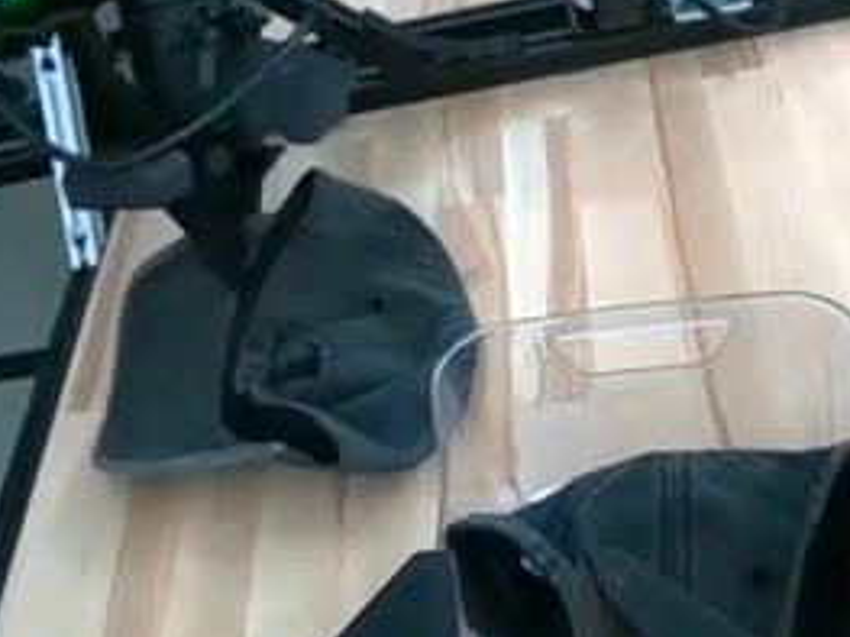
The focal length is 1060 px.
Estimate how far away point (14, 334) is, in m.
2.043
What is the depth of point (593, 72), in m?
0.709
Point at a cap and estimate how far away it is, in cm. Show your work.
Location: (353, 305)
Edge pixels: (241, 293), (442, 357)
Size in pixels = sqrt((442 - 241)^2 + (357 - 293)^2) = 211 px
Actual size ≈ 10.9 cm
Distance = focal length * actual size / size in pixels = 1060 * 10.9 / 211 = 54.8 cm
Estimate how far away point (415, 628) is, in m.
0.086
